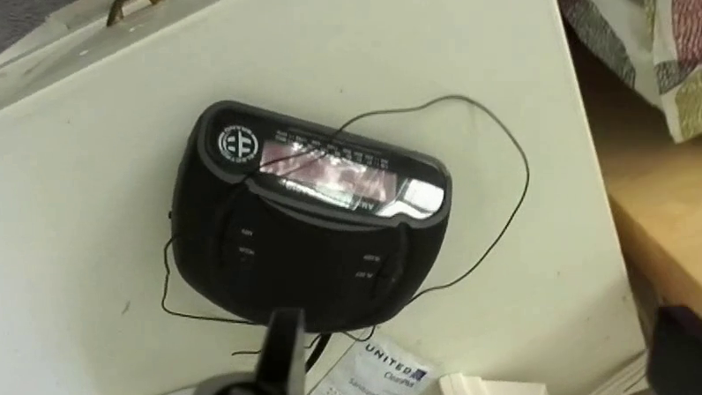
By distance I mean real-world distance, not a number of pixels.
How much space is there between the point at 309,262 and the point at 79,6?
2.164ft

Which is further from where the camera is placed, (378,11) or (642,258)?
(642,258)

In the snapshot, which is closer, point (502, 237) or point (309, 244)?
point (309, 244)

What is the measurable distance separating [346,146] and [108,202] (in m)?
0.13

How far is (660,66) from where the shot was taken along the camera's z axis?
17.99 inches

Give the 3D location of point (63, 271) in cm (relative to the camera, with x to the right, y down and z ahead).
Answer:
(-16.0, 4.1, 36.1)

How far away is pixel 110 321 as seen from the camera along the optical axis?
381mm

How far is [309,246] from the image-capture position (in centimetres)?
31.6

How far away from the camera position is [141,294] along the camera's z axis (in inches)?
14.72

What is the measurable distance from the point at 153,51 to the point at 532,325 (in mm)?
285

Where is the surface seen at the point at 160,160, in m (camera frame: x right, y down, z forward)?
(-0.098, -0.018, 0.338)

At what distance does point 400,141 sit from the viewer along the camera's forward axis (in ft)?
1.15

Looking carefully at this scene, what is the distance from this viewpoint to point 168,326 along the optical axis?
1.269 ft

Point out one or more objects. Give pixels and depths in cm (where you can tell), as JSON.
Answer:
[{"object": "thin wire", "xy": [526, 164]}, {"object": "clock", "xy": [312, 221], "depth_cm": 30.8}, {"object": "small packet", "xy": [374, 380], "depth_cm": 42.1}]

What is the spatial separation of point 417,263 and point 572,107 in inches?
4.68

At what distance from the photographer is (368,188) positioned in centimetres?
32.0

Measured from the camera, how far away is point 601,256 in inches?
15.72

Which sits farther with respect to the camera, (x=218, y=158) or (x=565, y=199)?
(x=565, y=199)
